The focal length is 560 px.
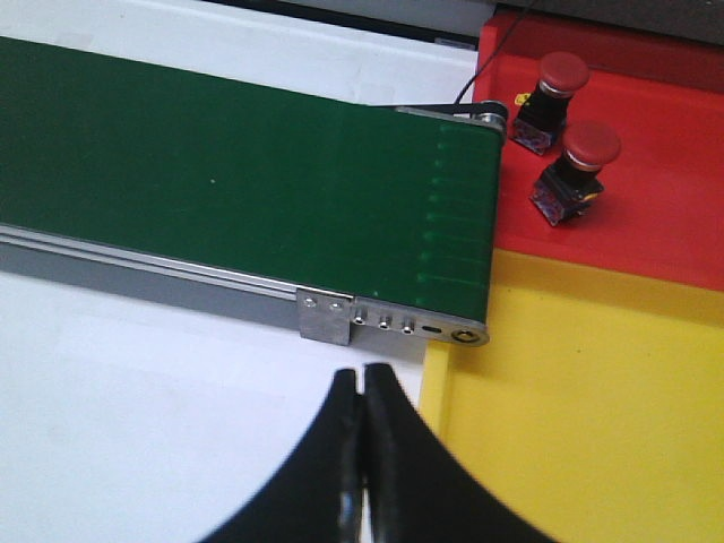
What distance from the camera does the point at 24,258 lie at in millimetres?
399

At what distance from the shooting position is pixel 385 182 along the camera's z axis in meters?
0.361

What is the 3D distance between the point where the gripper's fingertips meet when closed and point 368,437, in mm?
27

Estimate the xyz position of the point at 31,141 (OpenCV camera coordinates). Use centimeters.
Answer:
(-21.0, -7.5, 36.1)

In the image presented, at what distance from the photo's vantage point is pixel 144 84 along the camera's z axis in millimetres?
391

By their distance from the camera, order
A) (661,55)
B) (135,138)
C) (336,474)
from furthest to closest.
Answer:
1. (661,55)
2. (135,138)
3. (336,474)

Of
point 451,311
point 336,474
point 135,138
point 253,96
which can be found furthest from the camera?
point 253,96

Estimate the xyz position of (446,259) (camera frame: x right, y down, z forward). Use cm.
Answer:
(5.3, 0.1, 33.5)

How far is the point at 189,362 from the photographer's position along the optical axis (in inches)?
14.42

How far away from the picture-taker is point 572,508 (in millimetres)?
331

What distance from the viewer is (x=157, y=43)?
1.679ft

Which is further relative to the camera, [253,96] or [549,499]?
[253,96]

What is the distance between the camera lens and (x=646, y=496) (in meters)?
0.336

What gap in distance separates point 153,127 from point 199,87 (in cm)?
4.6

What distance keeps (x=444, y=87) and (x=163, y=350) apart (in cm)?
32.8

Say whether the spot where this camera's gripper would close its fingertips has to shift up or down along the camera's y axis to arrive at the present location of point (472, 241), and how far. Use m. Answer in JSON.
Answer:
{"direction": "up", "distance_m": 0.042}

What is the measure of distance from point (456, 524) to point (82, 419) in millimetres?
342

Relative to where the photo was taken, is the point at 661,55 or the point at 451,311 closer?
the point at 451,311

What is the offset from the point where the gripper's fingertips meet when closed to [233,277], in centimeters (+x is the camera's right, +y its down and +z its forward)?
(-7.6, -2.1, 20.8)

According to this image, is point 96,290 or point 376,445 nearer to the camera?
point 376,445

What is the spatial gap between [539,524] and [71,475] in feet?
0.898

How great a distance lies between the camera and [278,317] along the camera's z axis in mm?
387

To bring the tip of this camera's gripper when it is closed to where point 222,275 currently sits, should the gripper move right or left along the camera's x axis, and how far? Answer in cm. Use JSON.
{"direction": "left", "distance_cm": 8.2}

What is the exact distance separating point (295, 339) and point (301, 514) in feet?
1.038

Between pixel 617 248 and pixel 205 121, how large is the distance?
315 millimetres

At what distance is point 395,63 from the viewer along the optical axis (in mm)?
519

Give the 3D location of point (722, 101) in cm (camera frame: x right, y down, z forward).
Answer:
(33.3, -14.4, 51.4)
